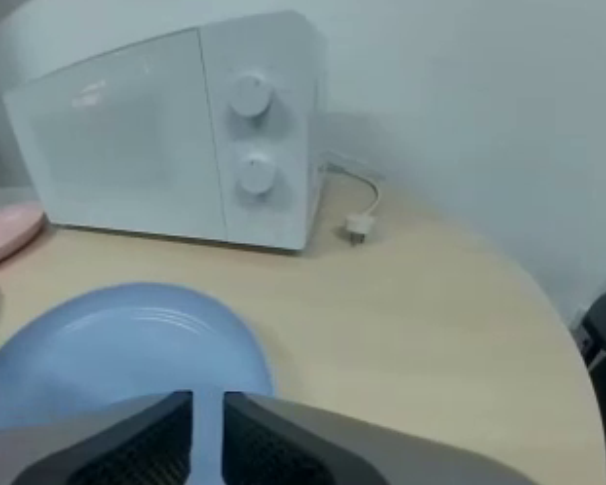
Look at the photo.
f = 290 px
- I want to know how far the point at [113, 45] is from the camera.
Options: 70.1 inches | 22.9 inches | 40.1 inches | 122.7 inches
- 22.9 inches
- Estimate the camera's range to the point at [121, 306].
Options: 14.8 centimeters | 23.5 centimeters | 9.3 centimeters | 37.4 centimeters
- 23.5 centimeters
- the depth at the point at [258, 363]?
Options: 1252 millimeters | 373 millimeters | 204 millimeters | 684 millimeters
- 204 millimeters
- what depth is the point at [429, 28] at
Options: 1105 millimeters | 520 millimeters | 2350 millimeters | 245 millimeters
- 520 millimeters
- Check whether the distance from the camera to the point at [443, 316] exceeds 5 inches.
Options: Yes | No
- Yes
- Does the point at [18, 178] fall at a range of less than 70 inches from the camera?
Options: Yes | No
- Yes
